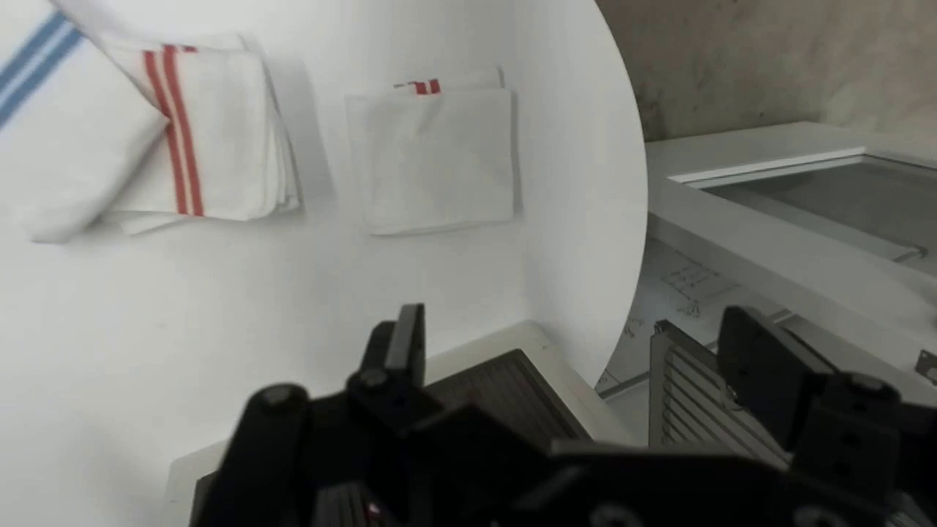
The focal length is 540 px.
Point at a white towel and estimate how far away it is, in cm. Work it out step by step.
Pixel: (430, 141)
Endpoints: (352, 167), (512, 144)
Span in the image = √((512 − 352)² + (167 − 144)²) = 162 px
Actual span ≈ 16.9 cm
Depth = focal length × actual span / span in the image = 540 × 16.9 / 162 = 56.3 cm
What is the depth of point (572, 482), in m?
0.08
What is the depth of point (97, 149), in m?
0.42
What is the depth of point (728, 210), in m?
0.96
